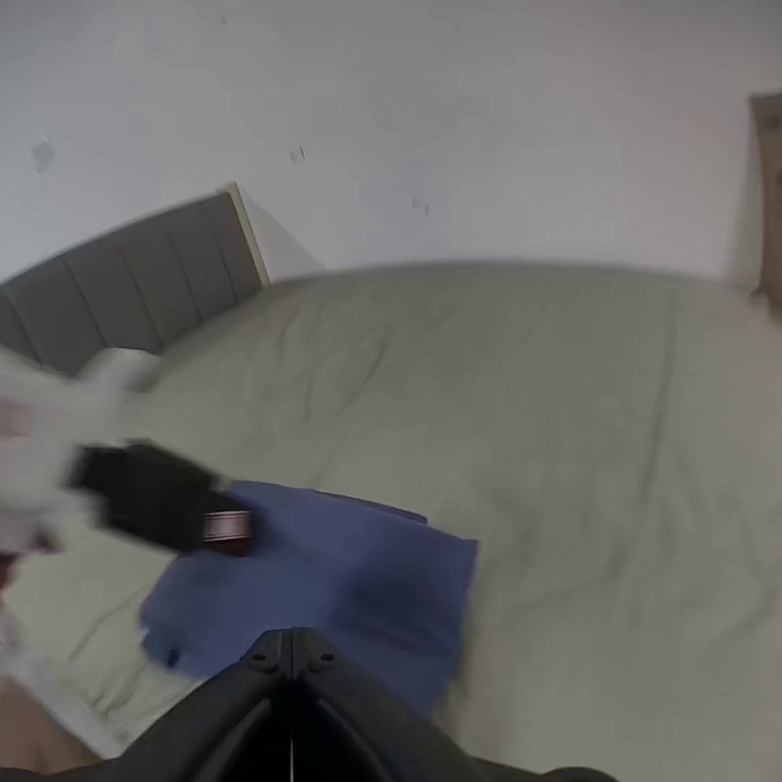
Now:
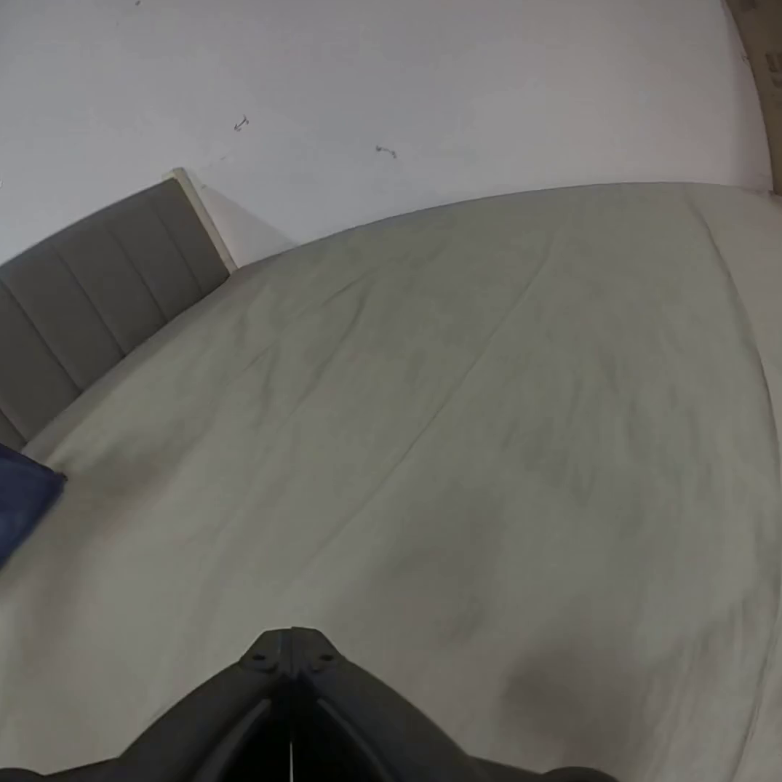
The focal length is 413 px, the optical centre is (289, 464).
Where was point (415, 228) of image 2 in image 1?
[435, 282]
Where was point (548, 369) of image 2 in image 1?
[507, 429]
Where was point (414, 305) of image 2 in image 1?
[423, 360]
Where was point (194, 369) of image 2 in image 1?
[240, 379]
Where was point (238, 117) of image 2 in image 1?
[295, 147]
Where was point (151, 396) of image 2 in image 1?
[201, 395]
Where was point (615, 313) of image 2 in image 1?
[568, 393]
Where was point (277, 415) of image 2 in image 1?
[315, 430]
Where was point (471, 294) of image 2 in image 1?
[467, 359]
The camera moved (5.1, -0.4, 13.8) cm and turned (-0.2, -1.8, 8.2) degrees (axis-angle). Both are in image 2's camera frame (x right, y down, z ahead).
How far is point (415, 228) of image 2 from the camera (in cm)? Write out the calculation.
Same point in image 1: (435, 282)
Lens distortion: too large to triangulate
Depth by eye ≈ 70.2 cm
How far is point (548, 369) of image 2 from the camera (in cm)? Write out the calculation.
Same point in image 1: (507, 429)
Lens distortion: too large to triangulate
Depth by eye ≈ 25.1 cm
